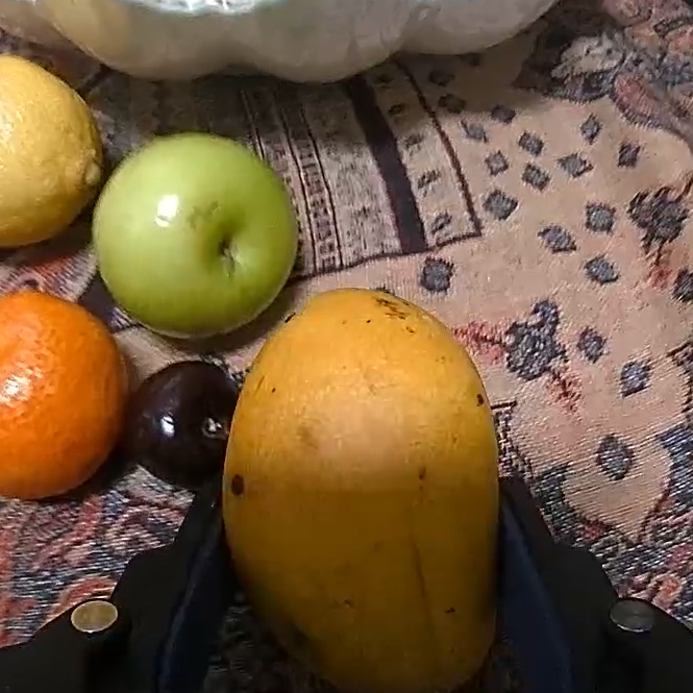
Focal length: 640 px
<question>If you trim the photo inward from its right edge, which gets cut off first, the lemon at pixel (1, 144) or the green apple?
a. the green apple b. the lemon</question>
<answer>a</answer>
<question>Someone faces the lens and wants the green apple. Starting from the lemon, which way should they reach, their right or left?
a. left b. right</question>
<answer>a</answer>
